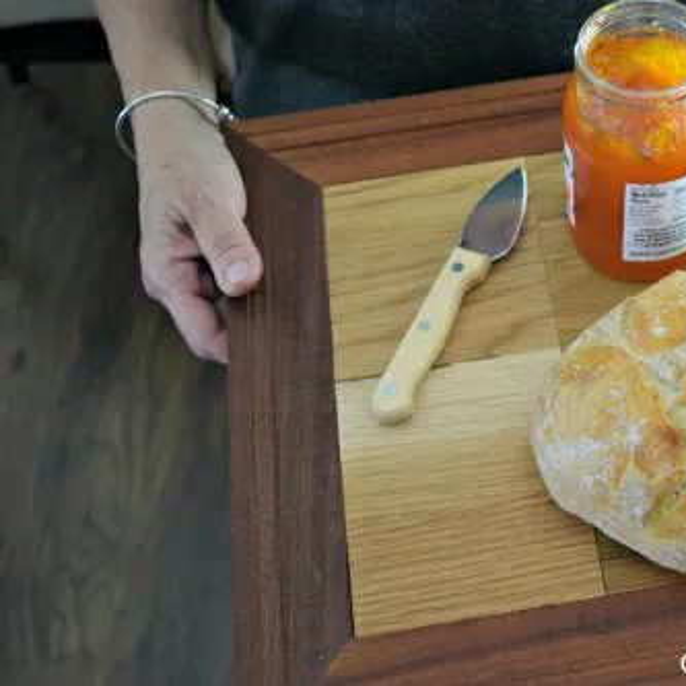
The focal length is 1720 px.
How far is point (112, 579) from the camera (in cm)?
133.3
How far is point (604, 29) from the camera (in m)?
0.87
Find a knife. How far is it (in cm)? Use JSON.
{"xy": [450, 295], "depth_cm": 90.8}
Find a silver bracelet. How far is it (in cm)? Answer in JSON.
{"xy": [184, 95], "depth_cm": 103.0}
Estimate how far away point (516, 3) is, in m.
0.99
